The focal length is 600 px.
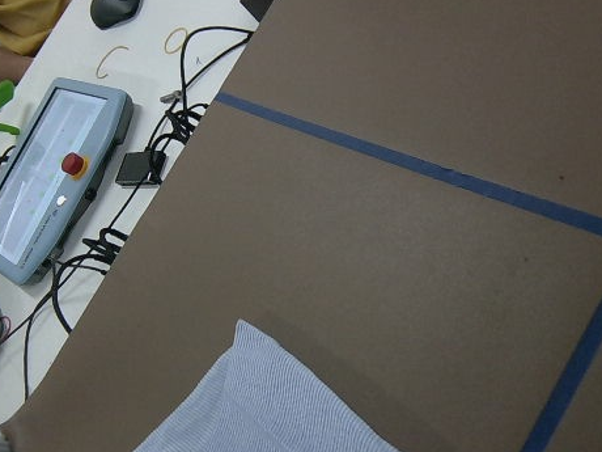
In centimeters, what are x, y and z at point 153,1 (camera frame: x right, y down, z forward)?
(-23.3, -35.4, 96.4)

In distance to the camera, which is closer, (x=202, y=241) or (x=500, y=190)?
(x=500, y=190)

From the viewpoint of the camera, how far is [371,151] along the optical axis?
458mm

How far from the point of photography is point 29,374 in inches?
29.71

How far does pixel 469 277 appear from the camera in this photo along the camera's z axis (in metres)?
0.373

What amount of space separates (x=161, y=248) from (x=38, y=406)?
18.5cm

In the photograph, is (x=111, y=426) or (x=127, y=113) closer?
(x=111, y=426)

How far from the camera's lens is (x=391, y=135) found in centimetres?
45.3

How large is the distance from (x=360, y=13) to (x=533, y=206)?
250mm

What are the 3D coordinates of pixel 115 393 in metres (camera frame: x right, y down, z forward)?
(-0.155, 0.140, 0.501)

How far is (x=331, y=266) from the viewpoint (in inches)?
17.09

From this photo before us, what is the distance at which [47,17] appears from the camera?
4.545 feet

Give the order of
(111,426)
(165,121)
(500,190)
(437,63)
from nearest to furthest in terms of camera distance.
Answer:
(500,190) < (437,63) < (111,426) < (165,121)

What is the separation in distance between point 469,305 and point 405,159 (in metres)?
0.123

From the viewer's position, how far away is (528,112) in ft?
1.306

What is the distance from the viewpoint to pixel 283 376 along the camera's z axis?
40.7 centimetres

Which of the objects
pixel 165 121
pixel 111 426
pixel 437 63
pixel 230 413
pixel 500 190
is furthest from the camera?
pixel 165 121

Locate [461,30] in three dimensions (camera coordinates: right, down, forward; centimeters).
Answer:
(12.0, -14.6, 45.8)

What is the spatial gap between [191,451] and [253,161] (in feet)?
0.789

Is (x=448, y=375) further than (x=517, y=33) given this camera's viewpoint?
No

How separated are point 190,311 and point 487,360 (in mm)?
247

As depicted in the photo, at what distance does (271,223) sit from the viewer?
0.484m

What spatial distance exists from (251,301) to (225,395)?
0.072 meters
